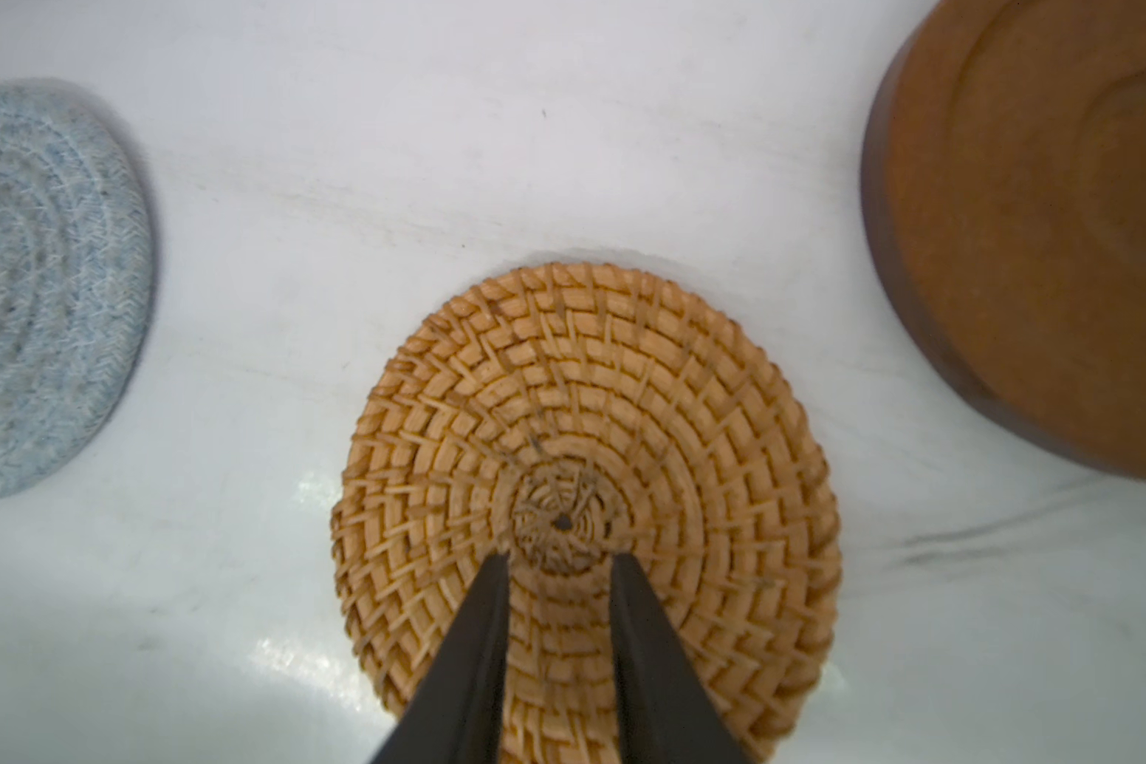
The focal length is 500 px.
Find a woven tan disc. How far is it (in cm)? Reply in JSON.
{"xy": [581, 422], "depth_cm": 10.2}
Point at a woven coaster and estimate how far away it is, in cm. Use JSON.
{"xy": [5, 206], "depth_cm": 13.4}
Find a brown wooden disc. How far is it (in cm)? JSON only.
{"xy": [1073, 141], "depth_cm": 9.8}
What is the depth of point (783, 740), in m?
0.089
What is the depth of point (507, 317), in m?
0.108
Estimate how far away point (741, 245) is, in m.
0.110
